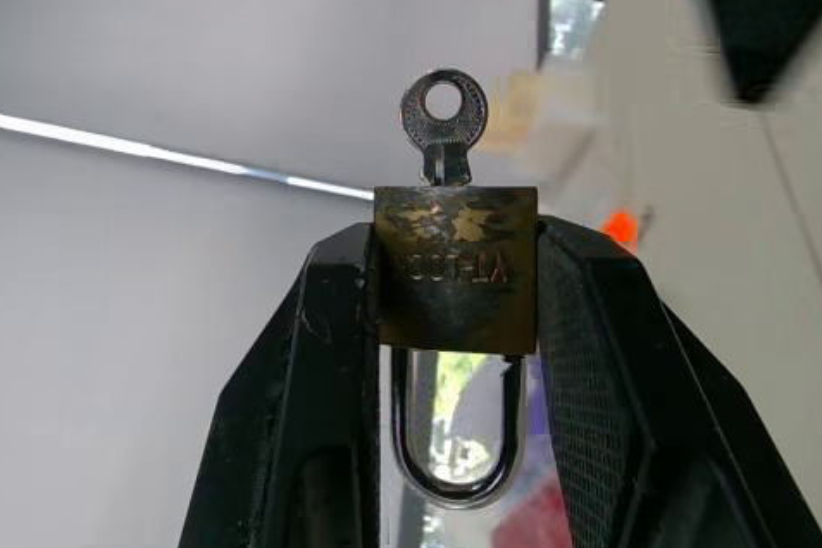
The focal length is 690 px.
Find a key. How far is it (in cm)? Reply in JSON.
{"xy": [443, 118], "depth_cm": 10.7}
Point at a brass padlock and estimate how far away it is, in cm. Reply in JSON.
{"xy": [455, 271], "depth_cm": 9.5}
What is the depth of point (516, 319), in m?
0.094
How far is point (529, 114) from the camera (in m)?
0.652
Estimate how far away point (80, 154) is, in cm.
99.1
